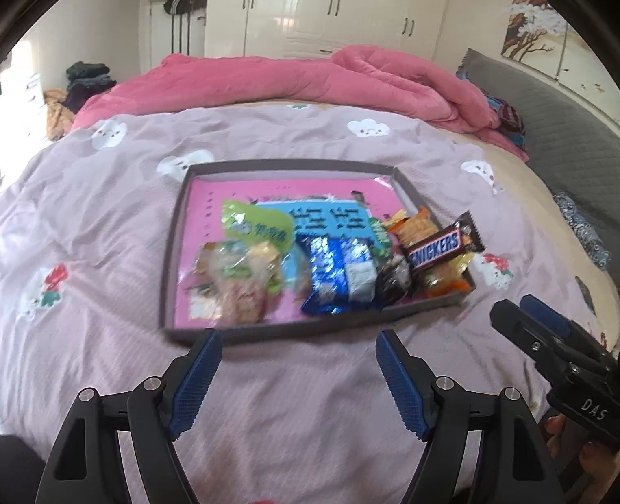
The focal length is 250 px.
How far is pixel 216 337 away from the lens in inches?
4.01

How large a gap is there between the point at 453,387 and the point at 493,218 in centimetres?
41.6

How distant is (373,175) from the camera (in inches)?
14.26

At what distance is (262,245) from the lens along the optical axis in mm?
206

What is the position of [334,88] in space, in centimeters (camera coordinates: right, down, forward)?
(7.9, -49.8, 64.2)

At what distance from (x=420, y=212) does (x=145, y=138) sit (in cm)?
47.6

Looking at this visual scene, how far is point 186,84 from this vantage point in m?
0.515

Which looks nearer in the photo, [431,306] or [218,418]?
[218,418]

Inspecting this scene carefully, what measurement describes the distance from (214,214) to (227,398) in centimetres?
19.9

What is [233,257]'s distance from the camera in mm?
189

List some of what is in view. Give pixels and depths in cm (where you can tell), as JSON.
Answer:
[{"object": "grey headboard", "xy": [571, 122]}, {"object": "dark candy", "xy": [392, 276], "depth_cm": 21.3}, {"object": "shallow grey tray", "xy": [282, 165], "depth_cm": 32.7}, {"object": "rumpled pink quilt", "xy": [306, 77], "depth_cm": 61.5}, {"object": "blue packet", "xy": [334, 272], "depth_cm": 18.0}, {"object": "green bag", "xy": [257, 227], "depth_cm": 21.6}]

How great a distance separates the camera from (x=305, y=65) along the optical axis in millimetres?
613

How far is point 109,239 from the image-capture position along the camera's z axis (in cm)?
22.7

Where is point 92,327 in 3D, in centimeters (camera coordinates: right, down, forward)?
(-19.4, 6.4, 15.3)

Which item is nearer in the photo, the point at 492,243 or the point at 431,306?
the point at 431,306

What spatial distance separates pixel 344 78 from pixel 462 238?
687 mm

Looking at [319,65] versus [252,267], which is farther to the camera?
[319,65]

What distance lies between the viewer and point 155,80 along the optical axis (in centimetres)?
56.0
